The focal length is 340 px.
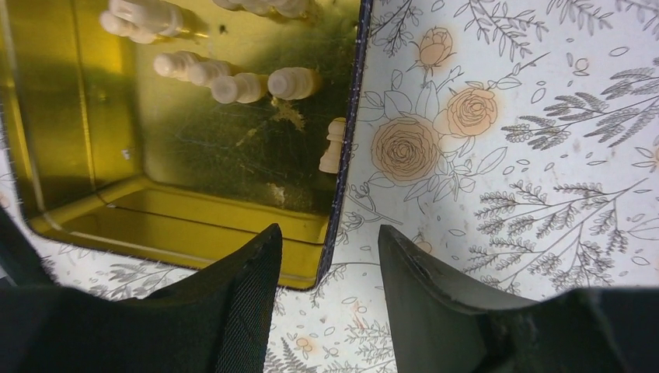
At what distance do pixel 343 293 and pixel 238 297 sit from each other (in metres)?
0.163

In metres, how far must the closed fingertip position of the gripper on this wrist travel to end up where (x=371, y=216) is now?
0.067

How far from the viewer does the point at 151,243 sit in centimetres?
18.7

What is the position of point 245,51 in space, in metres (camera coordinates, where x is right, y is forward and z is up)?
(-0.049, 0.189, 0.078)

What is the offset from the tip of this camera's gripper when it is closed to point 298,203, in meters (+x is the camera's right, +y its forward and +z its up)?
(-0.021, 0.066, 0.010)

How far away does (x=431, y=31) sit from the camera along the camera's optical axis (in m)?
0.173

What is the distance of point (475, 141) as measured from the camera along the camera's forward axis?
0.188 meters

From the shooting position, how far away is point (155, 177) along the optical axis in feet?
0.739

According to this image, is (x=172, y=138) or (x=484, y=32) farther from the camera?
(x=172, y=138)

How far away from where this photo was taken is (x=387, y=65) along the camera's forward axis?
18.1cm

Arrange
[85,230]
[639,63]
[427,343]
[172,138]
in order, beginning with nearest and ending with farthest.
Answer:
[427,343] → [639,63] → [85,230] → [172,138]

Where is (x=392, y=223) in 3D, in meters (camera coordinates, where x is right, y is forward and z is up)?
(0.038, 0.211, -0.021)

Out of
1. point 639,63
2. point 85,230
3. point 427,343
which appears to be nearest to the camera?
point 427,343

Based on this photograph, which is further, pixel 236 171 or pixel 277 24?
pixel 236 171

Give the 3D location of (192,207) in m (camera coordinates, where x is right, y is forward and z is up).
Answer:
(-0.093, 0.222, -0.012)

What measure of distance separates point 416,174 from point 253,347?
0.449ft

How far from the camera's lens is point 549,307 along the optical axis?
3.8 centimetres

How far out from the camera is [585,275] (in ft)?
0.669

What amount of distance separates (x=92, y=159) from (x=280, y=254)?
0.152 metres

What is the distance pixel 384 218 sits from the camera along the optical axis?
210 millimetres

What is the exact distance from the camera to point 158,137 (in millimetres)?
214

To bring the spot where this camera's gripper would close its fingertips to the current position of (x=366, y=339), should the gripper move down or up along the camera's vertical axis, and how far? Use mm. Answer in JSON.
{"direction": "down", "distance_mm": 89}

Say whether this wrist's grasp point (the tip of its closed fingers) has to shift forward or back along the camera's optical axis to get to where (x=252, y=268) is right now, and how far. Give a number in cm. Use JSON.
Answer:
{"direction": "back", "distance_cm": 5.5}

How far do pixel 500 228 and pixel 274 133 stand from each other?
14.8 centimetres

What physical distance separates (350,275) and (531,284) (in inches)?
4.53

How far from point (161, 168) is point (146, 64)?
6.5 cm
